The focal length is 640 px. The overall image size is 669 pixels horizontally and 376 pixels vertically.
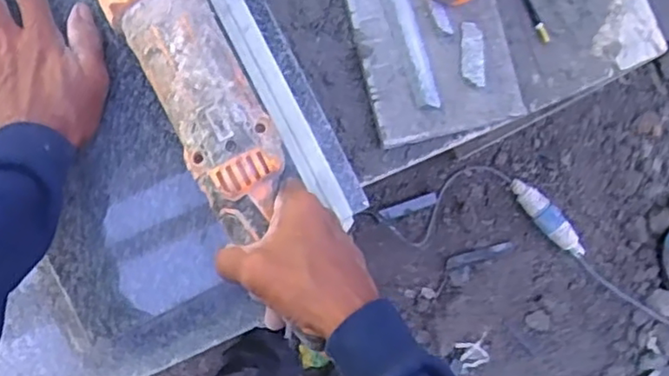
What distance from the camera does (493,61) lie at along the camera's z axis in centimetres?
55.8

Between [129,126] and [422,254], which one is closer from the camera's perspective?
[129,126]

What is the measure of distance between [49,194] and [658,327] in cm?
119.3

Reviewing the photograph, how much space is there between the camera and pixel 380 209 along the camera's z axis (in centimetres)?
127.6

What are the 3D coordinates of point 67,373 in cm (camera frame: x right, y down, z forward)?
(-21.4, 14.9, 51.5)

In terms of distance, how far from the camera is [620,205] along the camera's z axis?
130.8 centimetres

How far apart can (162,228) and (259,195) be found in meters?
0.104

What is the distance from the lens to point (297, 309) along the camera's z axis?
1.329 ft

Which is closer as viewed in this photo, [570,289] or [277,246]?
[277,246]

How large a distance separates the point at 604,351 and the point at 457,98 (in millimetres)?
914

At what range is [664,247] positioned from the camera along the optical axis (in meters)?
1.290

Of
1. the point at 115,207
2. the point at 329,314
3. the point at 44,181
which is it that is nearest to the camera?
the point at 329,314

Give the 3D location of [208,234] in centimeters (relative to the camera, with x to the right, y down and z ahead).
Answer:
(-9.9, 3.6, 51.0)

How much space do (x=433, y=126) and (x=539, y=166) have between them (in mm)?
813

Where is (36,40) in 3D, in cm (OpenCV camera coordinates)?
(-22.3, -11.0, 48.1)

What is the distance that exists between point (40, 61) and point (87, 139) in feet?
0.214

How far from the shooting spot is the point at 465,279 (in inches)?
50.53

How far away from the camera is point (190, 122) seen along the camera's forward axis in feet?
1.451

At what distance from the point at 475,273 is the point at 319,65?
2.680ft

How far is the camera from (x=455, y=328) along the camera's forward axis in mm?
1279

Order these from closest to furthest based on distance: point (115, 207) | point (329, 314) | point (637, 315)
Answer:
point (329, 314), point (115, 207), point (637, 315)

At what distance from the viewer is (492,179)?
129.9 centimetres
